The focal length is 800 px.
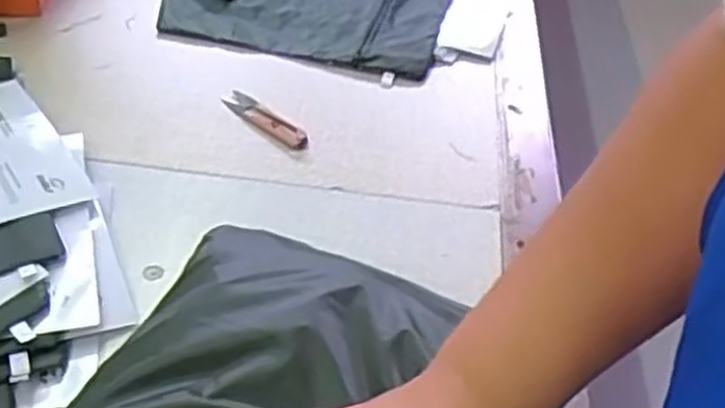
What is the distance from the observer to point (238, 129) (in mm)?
700

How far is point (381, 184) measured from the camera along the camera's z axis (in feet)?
2.161

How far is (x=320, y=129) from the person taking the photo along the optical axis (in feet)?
2.320

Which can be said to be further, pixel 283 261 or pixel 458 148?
pixel 458 148

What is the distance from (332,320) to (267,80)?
14.50 inches

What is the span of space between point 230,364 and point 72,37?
0.502 m

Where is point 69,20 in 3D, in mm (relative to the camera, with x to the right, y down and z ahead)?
(-304, -190, 811)

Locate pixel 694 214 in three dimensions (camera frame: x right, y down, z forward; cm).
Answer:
(12.9, 0.4, 32.4)

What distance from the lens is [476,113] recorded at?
0.759 m

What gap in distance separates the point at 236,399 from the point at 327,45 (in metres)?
0.498

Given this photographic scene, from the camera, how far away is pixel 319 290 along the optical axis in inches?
18.46

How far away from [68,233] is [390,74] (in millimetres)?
366

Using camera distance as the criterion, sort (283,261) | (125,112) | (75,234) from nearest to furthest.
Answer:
(283,261), (75,234), (125,112)

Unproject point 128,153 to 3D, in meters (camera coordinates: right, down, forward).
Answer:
(-0.195, -0.042, 0.657)

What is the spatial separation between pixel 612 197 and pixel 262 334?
197mm

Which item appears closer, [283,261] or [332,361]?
[332,361]

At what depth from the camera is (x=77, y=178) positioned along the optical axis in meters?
0.591

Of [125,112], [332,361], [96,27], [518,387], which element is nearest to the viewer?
[518,387]

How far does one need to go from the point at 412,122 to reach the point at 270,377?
37.2cm

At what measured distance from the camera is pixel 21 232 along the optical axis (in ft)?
1.764

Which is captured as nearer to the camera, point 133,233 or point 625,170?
point 625,170

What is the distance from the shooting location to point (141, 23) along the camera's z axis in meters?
0.820

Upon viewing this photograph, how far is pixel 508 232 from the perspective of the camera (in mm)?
633
